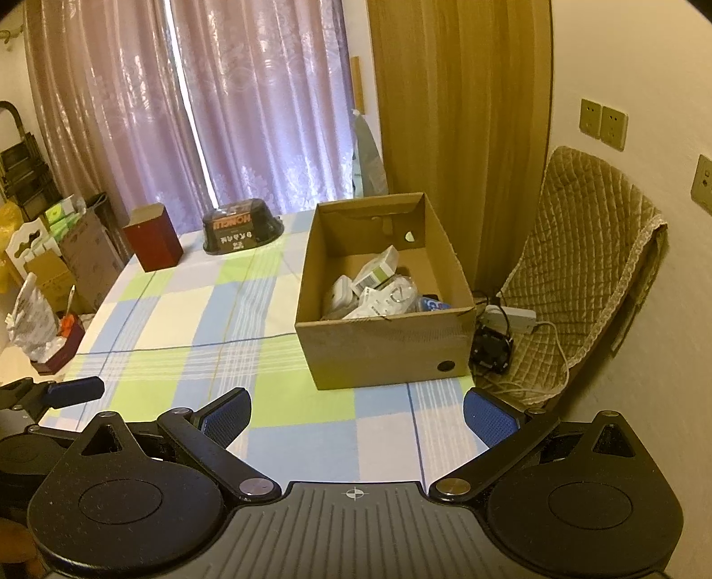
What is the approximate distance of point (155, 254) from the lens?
737 millimetres

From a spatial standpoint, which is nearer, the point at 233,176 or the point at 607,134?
the point at 607,134

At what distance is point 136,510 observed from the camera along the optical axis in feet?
0.130

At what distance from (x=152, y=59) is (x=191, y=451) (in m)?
1.842

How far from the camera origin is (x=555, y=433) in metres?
0.072

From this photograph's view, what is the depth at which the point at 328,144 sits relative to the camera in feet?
5.101

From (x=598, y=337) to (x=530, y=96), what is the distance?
25.49 inches

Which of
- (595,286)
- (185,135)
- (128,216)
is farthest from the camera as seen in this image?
(128,216)

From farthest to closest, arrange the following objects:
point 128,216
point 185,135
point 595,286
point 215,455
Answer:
point 128,216, point 185,135, point 595,286, point 215,455

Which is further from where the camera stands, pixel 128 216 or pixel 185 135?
pixel 128 216

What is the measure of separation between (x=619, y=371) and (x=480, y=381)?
1.233 ft

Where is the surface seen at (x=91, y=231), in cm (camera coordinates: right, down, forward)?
(-124.9, -29.8, 121.1)

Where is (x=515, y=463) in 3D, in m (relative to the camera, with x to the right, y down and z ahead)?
(0.035, 0.038, 0.061)

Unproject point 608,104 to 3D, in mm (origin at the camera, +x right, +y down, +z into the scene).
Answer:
(565, -429, 508)

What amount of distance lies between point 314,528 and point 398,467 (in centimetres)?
35.6

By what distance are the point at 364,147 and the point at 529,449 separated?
653mm

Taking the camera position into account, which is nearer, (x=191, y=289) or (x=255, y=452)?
(x=255, y=452)

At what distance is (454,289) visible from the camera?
470mm

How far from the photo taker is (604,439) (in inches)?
2.65

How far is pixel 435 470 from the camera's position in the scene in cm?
34.4

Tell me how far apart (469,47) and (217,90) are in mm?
1228

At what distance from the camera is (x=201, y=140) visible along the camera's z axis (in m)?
1.463

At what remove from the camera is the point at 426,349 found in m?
0.400
